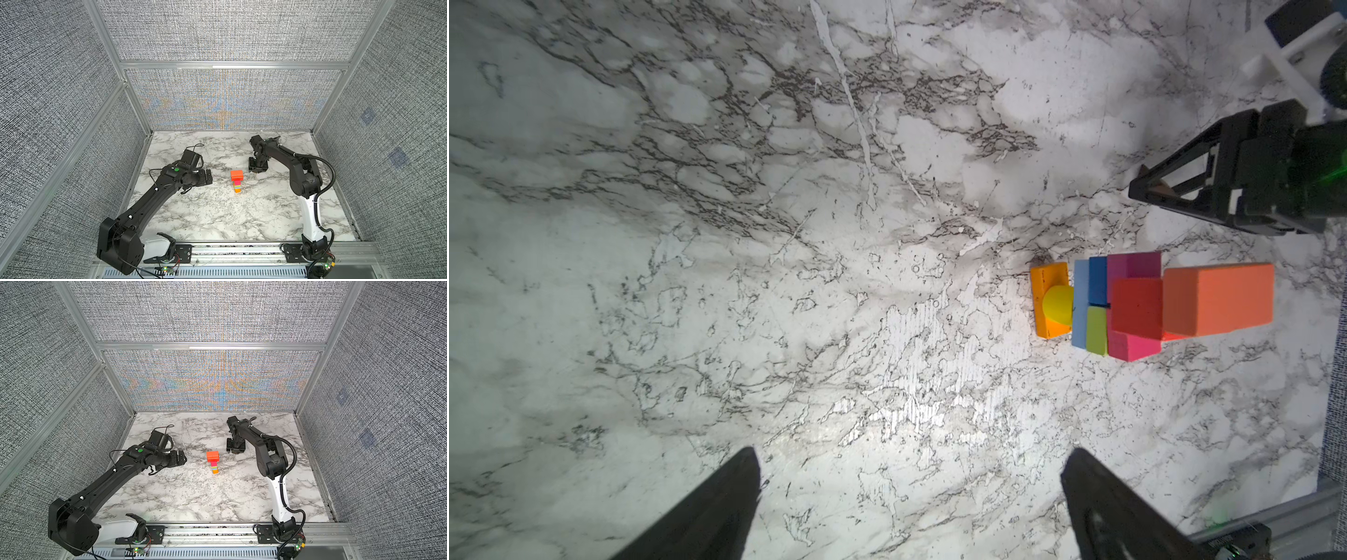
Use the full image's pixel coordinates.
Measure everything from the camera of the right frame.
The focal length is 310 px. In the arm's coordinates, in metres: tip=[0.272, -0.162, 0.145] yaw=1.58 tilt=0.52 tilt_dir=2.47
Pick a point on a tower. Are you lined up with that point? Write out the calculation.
Tower: pixel (1130, 310)
Going straight down, the gripper lands at: (841, 349)
Gap right in the picture ≈ 0.144 m
Gap up in the picture ≈ 0.033 m
Picture right, in the arm's axes = (cos(yaw), sin(yaw)) = (cos(1.58), sin(1.58)) = (-0.009, 1.000)
Picture up, in the arm's axes = (-sin(yaw), cos(yaw)) = (-1.000, -0.009)
Move = gap right × picture right + gap up × picture up = 0.144 × (-0.009, 1.000) + 0.033 × (-1.000, -0.009) = (-0.034, 0.144) m
Goal = tip + move = (0.272, -0.162) + (-0.034, 0.144) = (0.238, -0.018) m
Distance to move = √((-0.034)² + 0.144²) = 0.148 m
Lined up (within 0.02 m)? 0.148 ≥ 0.02, so no
